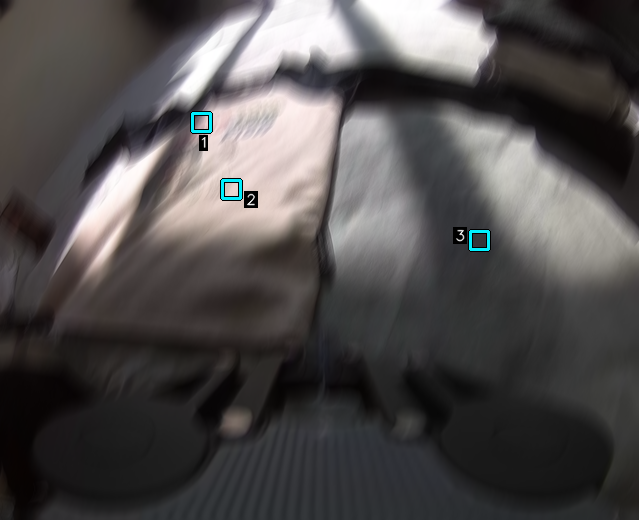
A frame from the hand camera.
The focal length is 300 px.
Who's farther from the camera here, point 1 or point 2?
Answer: Point 1
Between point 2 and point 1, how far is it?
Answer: 0.226 metres
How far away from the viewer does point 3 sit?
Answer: 0.191 metres
